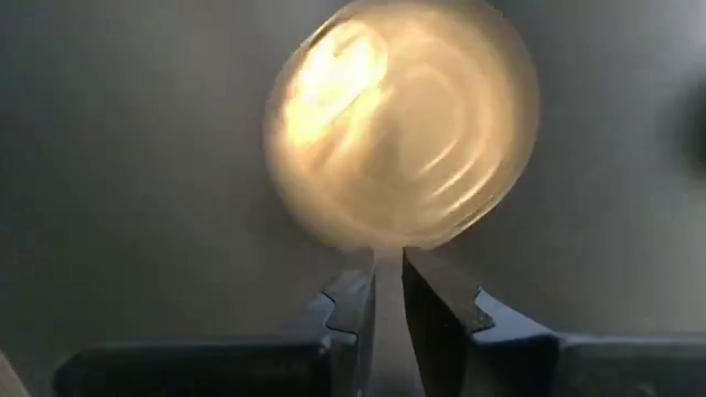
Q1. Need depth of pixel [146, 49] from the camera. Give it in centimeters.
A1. 15 cm.

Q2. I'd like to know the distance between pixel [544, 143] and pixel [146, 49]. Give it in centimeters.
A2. 17 cm.

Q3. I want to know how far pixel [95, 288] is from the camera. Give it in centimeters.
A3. 16 cm.

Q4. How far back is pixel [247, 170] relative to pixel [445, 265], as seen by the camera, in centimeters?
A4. 7 cm.

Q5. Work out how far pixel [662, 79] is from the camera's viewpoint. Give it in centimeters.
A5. 15 cm.

